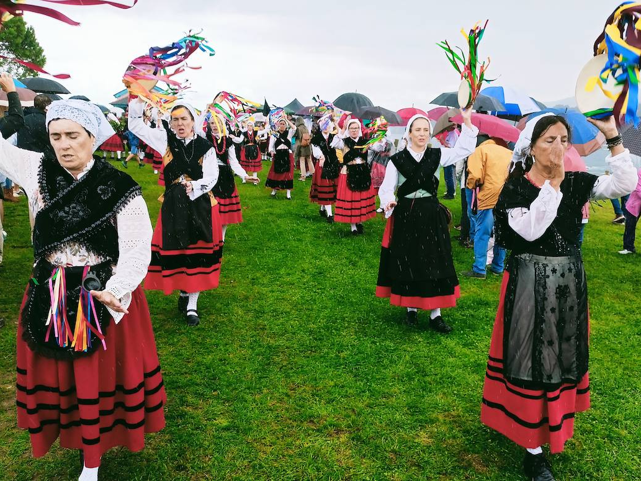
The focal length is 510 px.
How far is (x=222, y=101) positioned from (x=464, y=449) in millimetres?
4470

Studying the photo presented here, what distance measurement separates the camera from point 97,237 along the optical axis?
243 cm

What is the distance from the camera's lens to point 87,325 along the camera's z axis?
2403 millimetres

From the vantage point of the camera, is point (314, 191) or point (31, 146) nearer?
point (31, 146)

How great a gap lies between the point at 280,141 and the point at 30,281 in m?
10.0

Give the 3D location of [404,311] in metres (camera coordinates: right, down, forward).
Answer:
(0.90, 0.76, 5.41)

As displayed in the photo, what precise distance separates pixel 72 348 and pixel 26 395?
0.39m

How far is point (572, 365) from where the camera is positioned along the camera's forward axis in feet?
8.81

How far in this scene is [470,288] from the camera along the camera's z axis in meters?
6.25

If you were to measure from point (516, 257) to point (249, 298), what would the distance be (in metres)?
3.57

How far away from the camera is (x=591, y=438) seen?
323 centimetres

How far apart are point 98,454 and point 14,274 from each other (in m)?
4.55

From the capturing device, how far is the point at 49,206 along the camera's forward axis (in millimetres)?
2369

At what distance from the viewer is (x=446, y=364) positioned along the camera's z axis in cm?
421

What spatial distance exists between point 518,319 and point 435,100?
11801mm

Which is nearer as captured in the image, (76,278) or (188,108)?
(76,278)

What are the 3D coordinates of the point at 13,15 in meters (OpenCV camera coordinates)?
(-1.07, -0.79, 1.82)

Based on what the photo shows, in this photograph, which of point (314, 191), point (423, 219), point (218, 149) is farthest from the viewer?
point (314, 191)

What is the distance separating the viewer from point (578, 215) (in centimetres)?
265

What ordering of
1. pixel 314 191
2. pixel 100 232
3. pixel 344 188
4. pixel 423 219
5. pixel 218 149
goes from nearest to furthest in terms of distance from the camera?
pixel 100 232 → pixel 423 219 → pixel 218 149 → pixel 344 188 → pixel 314 191

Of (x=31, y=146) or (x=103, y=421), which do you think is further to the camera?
(x=31, y=146)

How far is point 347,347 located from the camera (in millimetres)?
4526

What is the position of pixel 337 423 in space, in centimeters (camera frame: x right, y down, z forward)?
(11, 122, 339)
